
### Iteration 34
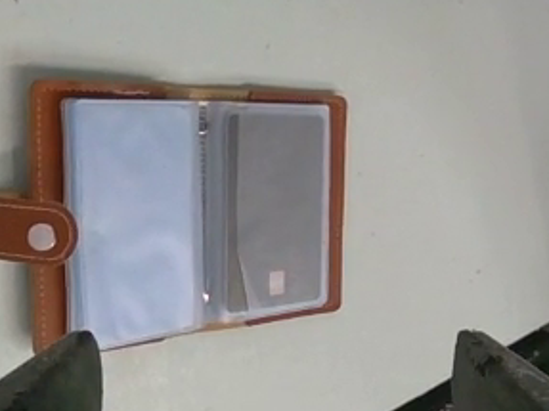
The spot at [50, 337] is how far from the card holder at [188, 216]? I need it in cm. 7.3
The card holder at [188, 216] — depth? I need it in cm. 33.7
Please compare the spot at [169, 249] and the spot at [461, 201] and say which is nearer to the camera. spot at [169, 249]

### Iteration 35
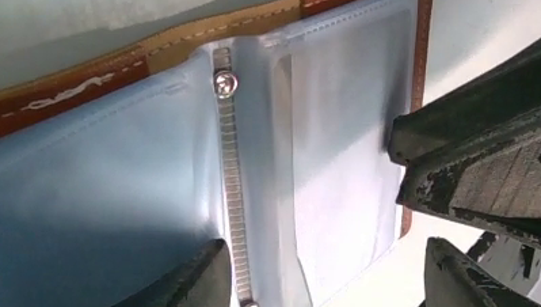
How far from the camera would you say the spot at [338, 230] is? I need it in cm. 18.4
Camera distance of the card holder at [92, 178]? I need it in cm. 11.5
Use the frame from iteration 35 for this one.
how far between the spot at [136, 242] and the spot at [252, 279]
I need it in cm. 5.1
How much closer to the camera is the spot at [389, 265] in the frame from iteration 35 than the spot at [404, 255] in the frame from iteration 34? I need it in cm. 19.7
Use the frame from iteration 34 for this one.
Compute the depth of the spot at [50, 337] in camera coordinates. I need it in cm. 30.8
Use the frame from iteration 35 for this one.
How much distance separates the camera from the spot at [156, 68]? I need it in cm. 12.1
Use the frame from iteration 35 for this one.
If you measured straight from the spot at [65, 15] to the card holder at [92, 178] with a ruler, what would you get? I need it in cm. 3.0
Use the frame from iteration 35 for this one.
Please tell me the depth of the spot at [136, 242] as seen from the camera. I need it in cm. 12.7
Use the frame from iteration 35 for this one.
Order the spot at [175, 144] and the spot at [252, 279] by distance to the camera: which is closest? spot at [175, 144]
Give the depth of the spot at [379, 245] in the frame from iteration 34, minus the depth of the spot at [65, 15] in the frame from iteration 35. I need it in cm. 32.0
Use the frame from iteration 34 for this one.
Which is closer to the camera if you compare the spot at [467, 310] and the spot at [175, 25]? spot at [175, 25]
